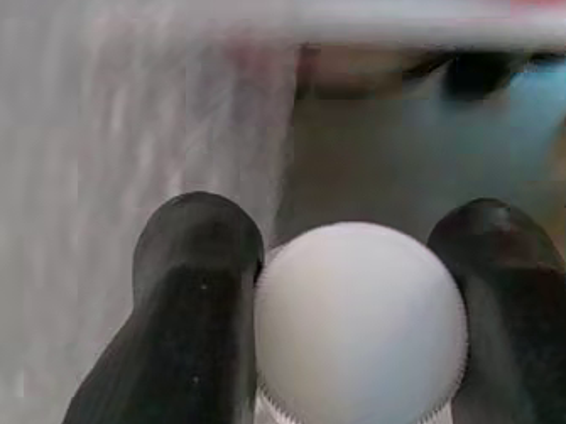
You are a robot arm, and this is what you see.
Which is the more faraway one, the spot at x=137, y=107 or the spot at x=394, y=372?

The spot at x=137, y=107

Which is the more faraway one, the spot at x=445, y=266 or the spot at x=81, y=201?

The spot at x=81, y=201

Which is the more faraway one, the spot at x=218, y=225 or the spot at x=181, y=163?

The spot at x=181, y=163

